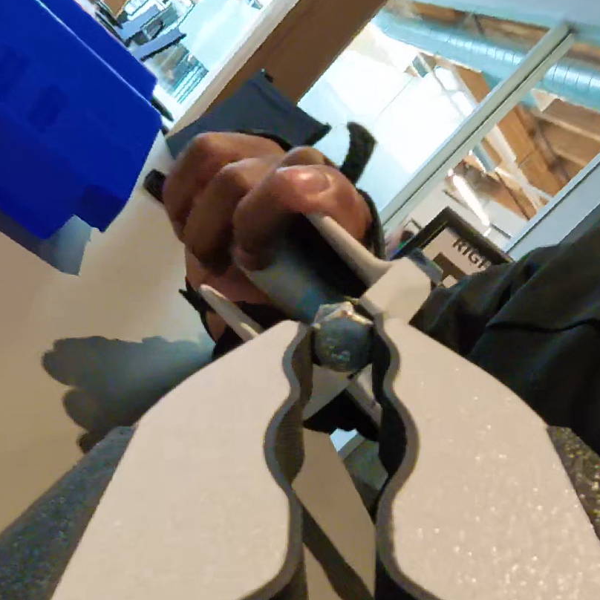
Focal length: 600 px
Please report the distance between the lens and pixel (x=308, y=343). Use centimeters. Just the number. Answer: 12.4
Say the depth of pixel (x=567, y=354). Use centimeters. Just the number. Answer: 37.4
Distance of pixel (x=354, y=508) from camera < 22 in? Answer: Yes.
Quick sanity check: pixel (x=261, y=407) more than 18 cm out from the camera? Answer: No.
